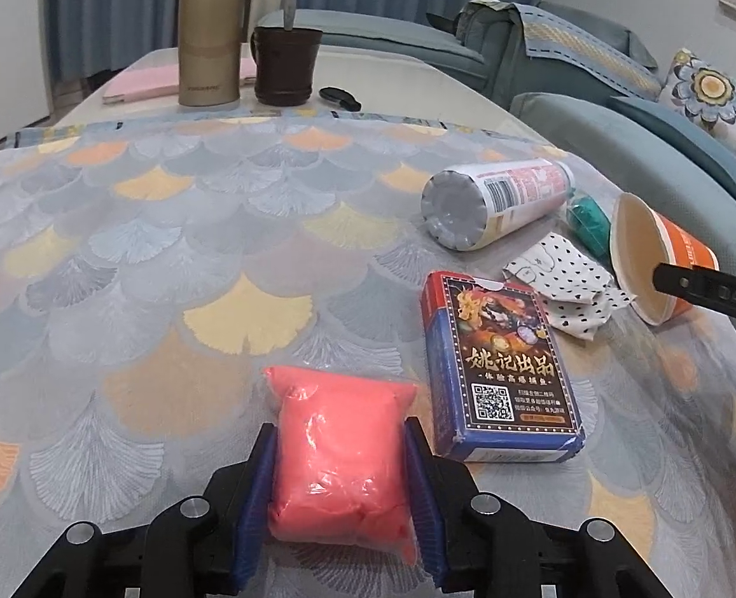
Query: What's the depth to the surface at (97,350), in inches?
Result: 5.3 inches
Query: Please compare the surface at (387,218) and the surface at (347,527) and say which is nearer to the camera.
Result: The surface at (347,527)
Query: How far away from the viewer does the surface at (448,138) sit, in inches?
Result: 15.5 inches
